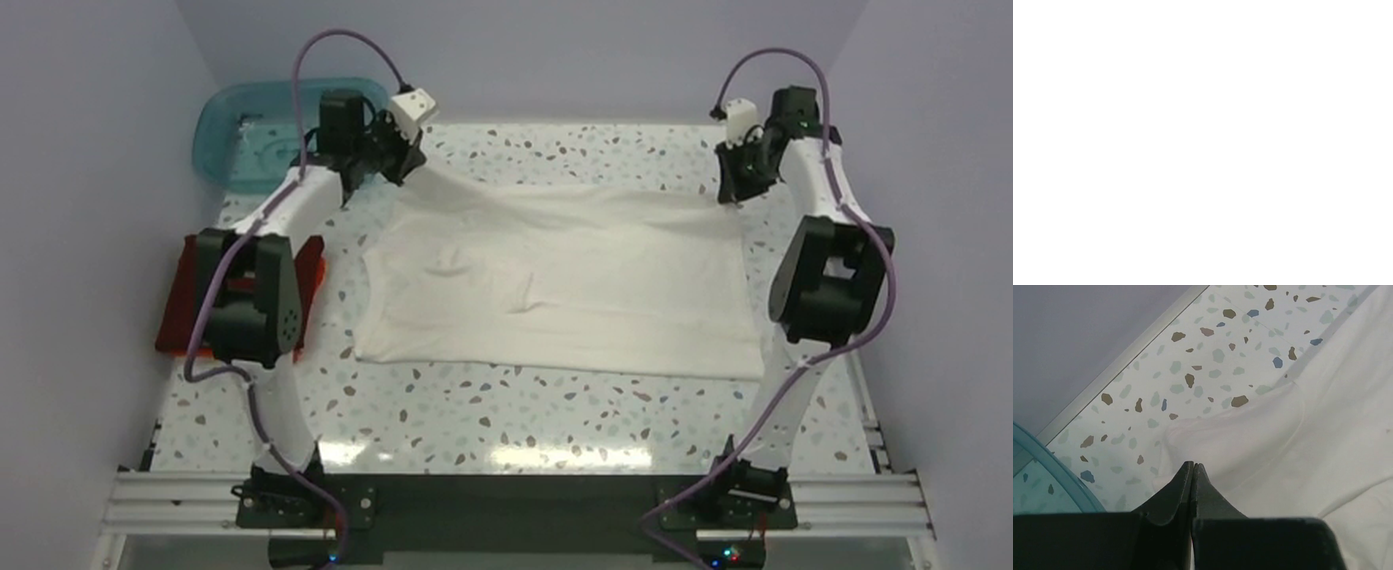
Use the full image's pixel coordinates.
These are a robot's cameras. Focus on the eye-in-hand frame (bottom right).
The cream-white t-shirt seen at (1280, 446) is how far from the camera? Measure in cm. Digits only.
=> 26.5
At what distance from the camera does the point at (1240, 321) appear? Measure in cm. Digits only.
=> 31.3
Is the point at (1112, 464) less than 20 centimetres away from where the picture was taken? Answer yes or no.
=> No
I want to know how far the point at (1053, 365) is from the camera. Measure in cm. Digits only.
=> 26.7
